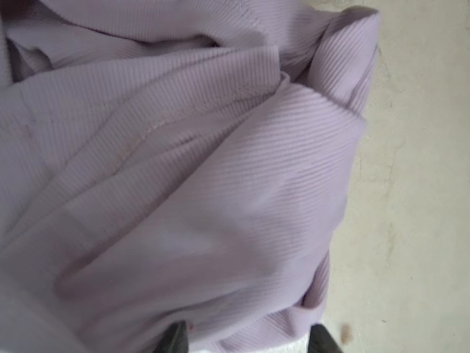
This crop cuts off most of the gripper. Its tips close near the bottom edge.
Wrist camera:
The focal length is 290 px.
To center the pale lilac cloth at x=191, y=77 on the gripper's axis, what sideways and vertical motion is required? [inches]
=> 0.8 inches to the left, 2.8 inches up
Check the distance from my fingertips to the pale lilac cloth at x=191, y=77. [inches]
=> 3.6 inches
